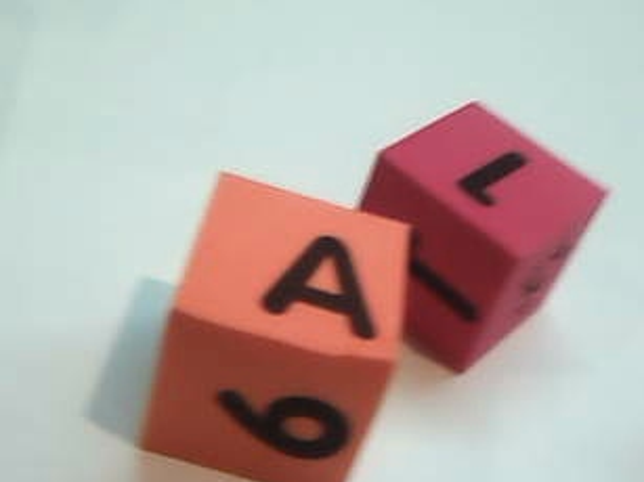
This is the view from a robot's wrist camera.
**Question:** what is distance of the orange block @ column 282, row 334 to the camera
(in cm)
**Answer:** Roughly 20.7 cm from the viewpoint.

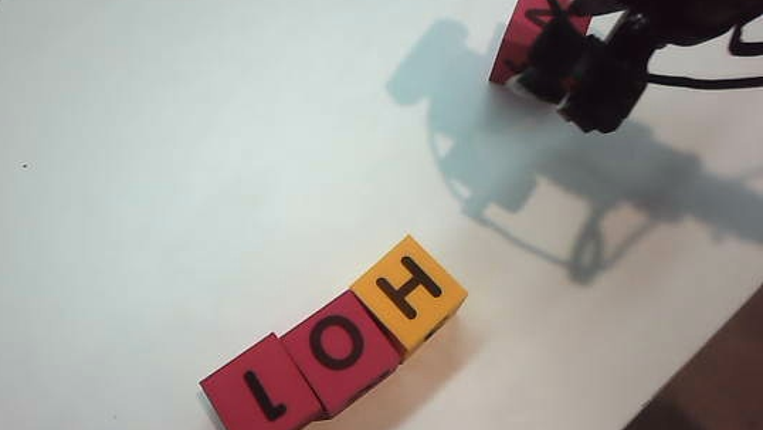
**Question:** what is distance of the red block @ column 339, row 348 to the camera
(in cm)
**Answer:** Roughly 37.5 cm from the viewpoint.

